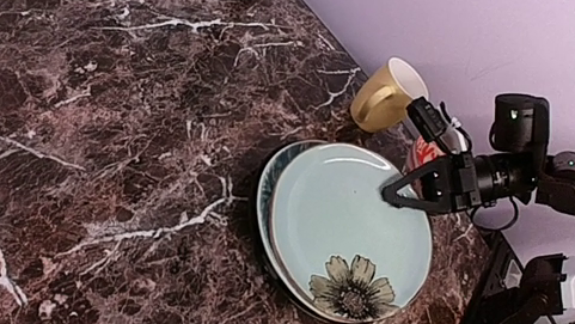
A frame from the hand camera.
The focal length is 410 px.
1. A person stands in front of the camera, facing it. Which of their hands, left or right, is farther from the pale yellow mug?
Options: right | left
right
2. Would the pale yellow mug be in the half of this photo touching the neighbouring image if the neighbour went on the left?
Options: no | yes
no
